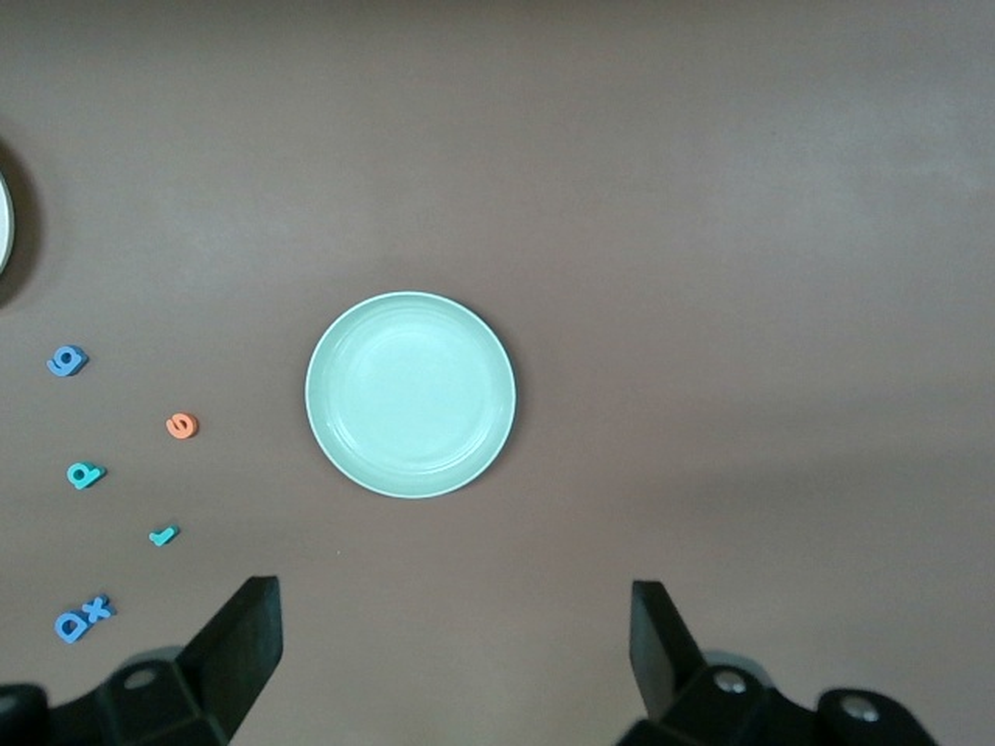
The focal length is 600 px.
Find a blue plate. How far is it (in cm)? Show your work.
Pixel: (409, 387)
Edge pixels: (336, 320), (484, 469)
Size in pixels = √((484 - 336)² + (469 - 320)²) = 210 px
Physical size ≈ 19.8 cm
Distance from the camera = focal length × physical size / size in pixels = 600 × 19.8 / 210 = 56.6 cm
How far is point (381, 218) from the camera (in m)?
0.569
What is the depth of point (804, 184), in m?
0.558
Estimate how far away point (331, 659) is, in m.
0.636
